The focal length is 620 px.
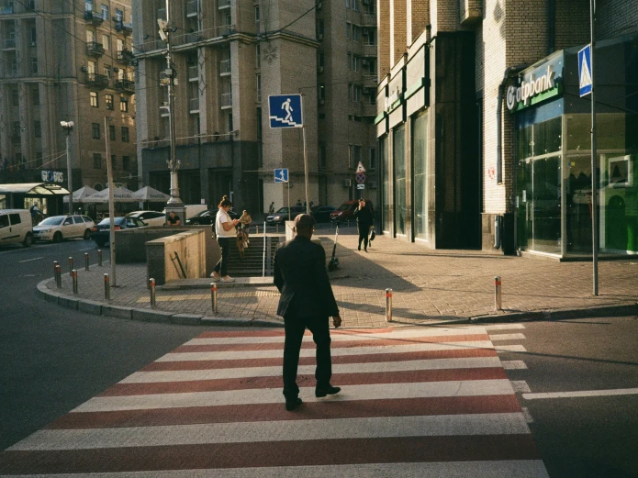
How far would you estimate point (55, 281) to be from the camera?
606 inches

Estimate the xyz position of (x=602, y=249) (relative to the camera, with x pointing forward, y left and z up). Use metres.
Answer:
(15.59, -7.06, -0.25)

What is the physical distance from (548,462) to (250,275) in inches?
536

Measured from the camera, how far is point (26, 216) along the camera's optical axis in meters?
29.1

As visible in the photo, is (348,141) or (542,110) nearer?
(542,110)

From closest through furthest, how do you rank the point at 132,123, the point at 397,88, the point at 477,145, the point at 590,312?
the point at 590,312 → the point at 477,145 → the point at 397,88 → the point at 132,123

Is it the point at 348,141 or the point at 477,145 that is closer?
the point at 477,145

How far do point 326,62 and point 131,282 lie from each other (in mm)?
45761

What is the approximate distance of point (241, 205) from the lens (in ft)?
169

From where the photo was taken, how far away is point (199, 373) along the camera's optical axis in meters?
6.77

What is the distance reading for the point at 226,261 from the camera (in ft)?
45.7

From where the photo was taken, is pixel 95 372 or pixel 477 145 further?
pixel 477 145

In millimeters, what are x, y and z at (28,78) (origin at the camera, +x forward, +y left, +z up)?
(62453, 29458, 16313)

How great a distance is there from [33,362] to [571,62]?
13.0m

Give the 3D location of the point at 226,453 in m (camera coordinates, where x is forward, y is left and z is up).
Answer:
(4.41, 0.66, -1.53)

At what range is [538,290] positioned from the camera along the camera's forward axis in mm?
11316

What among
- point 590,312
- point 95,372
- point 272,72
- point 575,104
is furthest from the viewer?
point 272,72

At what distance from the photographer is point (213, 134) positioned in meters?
52.7

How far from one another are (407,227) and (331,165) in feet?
106

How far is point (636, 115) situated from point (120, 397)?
13743 millimetres

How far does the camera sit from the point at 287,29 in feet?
169

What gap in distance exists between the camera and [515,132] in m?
17.9

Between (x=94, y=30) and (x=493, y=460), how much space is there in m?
70.7
